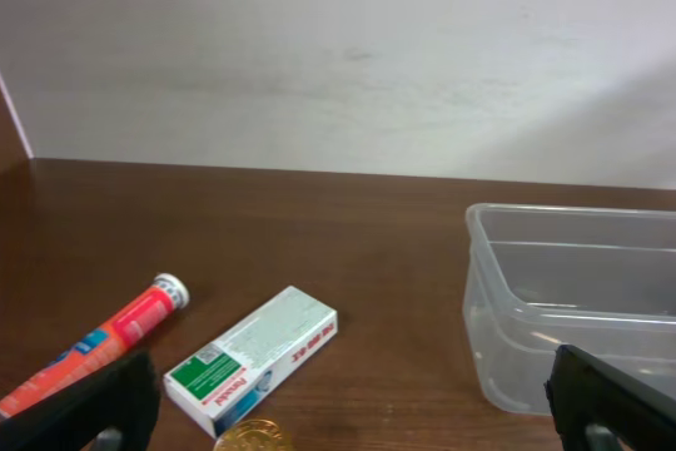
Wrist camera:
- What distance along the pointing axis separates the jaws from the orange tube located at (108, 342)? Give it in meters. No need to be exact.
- 0.15 meters
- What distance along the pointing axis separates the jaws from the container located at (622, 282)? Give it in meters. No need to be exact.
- 0.23 meters
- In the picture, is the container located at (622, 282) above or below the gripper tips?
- above
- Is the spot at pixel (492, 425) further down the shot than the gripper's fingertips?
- yes
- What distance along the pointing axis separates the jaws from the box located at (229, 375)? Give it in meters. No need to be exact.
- 0.13 meters
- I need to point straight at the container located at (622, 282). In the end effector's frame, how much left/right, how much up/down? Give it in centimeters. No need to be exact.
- 23 centimeters right, 13 centimeters down
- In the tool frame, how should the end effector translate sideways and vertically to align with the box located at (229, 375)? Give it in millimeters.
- 85 millimeters left, 134 millimeters down
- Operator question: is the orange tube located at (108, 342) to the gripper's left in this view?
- yes
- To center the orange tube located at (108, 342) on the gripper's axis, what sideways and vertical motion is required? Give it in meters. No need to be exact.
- 0.18 meters left, 0.13 meters down
